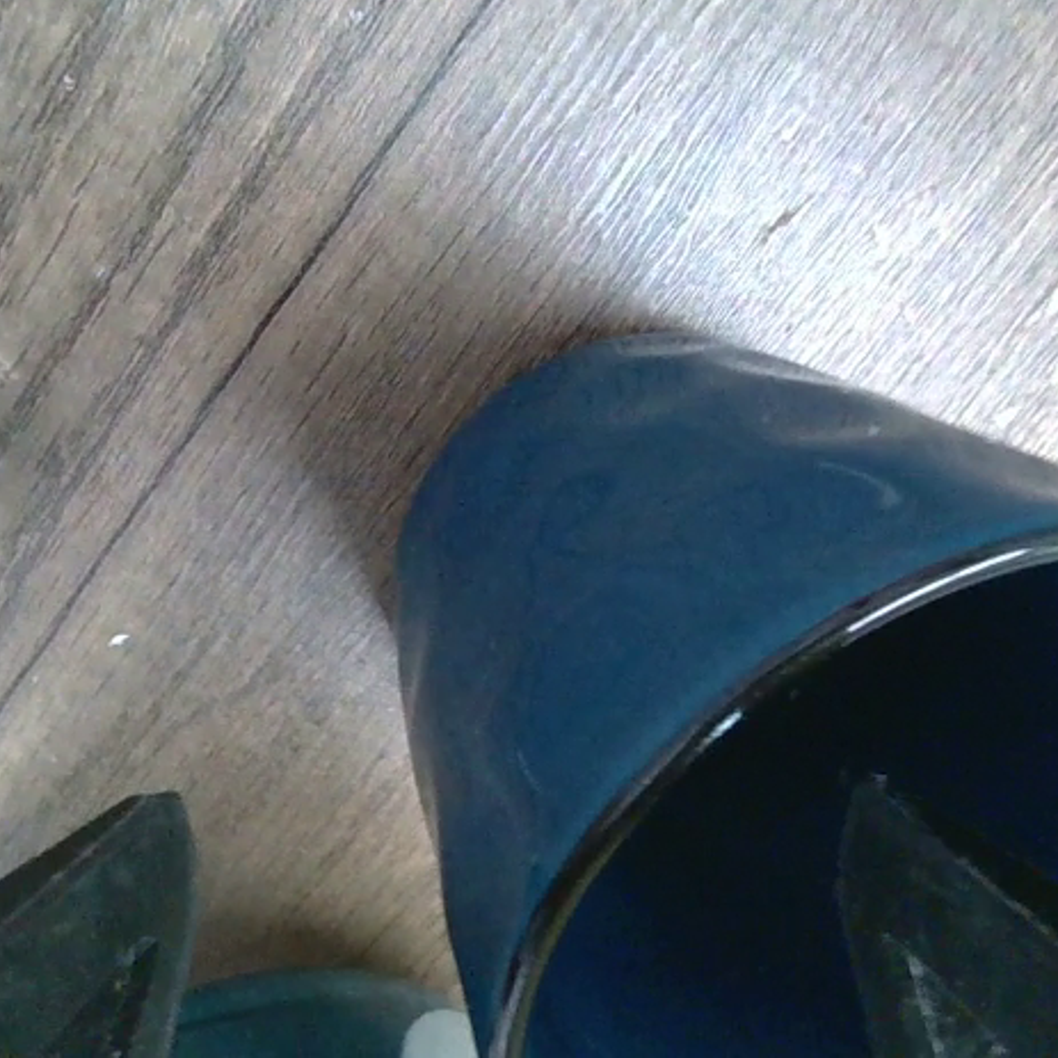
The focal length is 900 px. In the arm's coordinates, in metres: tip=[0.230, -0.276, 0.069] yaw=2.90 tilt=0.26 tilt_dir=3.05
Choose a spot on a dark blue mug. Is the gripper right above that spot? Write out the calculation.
Dark blue mug: pixel (714, 588)
Going straight down, the gripper lands at: (423, 586)
Error right in the image: about 0.014 m
Error up in the image: about 0.034 m
Image right, in the arm's axes = (cos(yaw), sin(yaw)) = (cos(2.90), sin(2.90)) = (-0.971, 0.239)
Image up, in the arm's axes = (-sin(yaw), cos(yaw)) = (-0.239, -0.971)
Move = error right * image right + error up * image up = 0.014 * (-0.971, 0.239) + 0.034 * (-0.239, -0.971) = (-0.022, -0.030) m
New position = tip + move = (0.230, -0.276) + (-0.022, -0.030) = (0.208, -0.306) m
Length of the move = sqrt((-0.022)^2 + (-0.030)^2) = 0.037 m
Lined up (within 0.02 m)? 0.037 >= 0.02, so no
